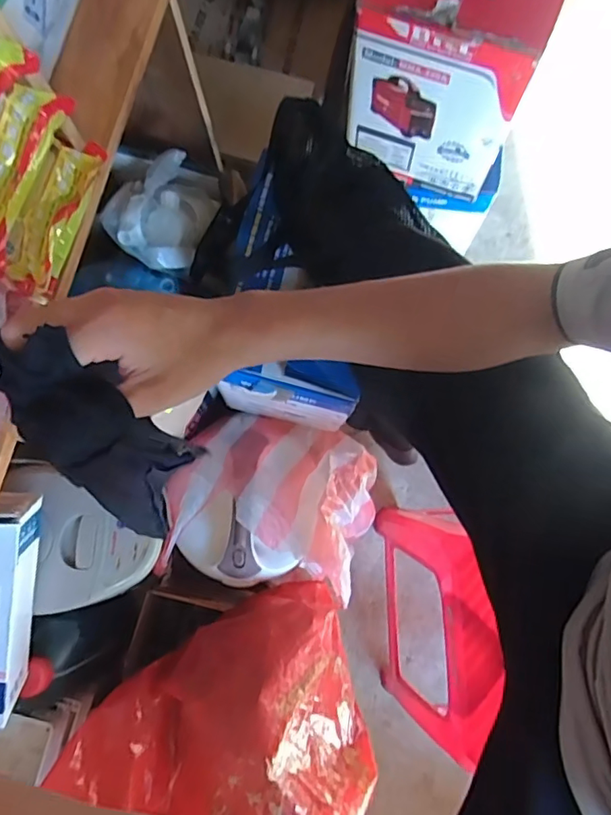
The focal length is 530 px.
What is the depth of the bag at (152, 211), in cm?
71.9
